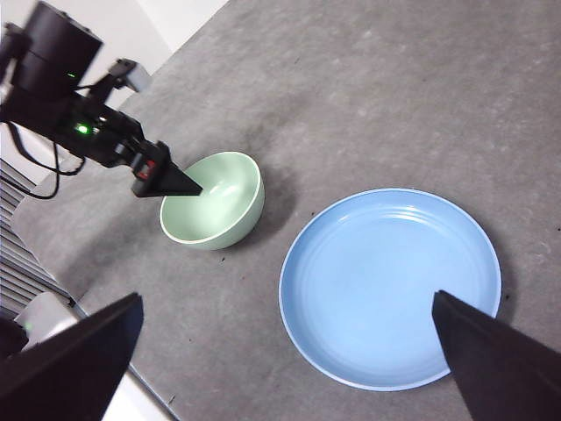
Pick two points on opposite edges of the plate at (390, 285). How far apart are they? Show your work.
Real size ≈ 19.5 cm
Edge pixels: (319, 369), (455, 204)
Size in the image = sqrt((455 - 319)^2 + (369 - 204)^2) = 214 px
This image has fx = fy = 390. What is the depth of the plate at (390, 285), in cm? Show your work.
Distance = focal length * real size / size in the image = 390 * 19.5 / 214 = 35.5 cm
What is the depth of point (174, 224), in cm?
48.8
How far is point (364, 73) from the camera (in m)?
0.580
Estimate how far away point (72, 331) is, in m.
0.096
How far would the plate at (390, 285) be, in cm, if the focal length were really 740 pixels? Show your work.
Distance = focal length * real size / size in the image = 740 * 19.5 / 214 = 67.4 cm
